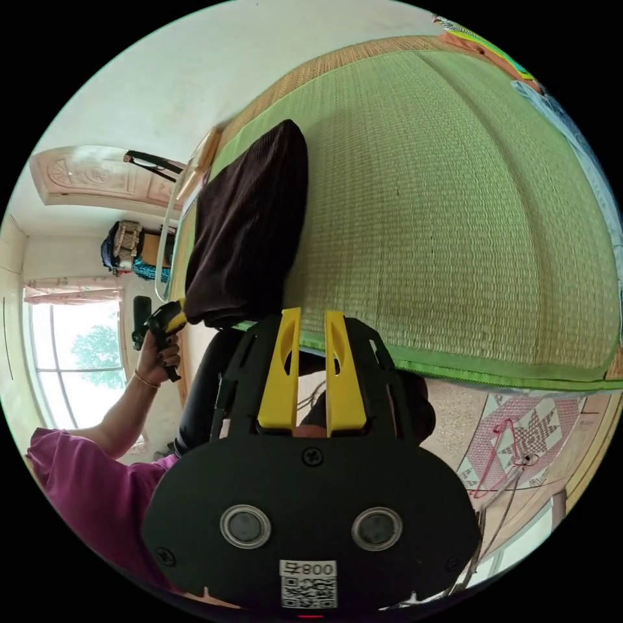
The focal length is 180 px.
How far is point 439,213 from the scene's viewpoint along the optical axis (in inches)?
7.75

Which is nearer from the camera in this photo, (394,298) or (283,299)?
(394,298)

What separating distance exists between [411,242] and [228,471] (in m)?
0.290

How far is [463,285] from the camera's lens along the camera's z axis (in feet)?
0.604

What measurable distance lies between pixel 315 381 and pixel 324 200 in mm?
1205

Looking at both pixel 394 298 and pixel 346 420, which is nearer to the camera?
pixel 346 420

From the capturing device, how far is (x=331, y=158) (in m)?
0.306

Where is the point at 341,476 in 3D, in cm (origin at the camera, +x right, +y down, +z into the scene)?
(0.7, 4.6, 4.0)

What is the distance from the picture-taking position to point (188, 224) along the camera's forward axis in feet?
3.036

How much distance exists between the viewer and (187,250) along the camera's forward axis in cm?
88.6

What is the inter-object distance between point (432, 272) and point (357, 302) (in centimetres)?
11.9

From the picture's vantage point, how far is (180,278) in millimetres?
934

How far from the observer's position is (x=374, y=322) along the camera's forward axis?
10.26 inches

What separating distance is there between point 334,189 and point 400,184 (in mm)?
130

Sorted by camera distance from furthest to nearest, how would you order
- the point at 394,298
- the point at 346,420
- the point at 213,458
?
the point at 394,298 > the point at 346,420 > the point at 213,458

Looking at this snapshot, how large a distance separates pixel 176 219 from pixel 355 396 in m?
3.315

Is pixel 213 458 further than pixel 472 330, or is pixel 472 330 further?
pixel 472 330

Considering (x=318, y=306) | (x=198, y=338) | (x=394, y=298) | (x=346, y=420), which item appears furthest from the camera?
(x=198, y=338)

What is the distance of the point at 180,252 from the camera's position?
984mm

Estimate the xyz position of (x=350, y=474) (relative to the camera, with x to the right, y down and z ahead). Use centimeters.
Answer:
(1.0, 4.5, 4.1)

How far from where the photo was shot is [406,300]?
0.232 m

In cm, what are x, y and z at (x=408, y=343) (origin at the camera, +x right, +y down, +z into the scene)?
(12.5, 3.5, 22.8)

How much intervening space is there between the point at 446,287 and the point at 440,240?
0.213 ft
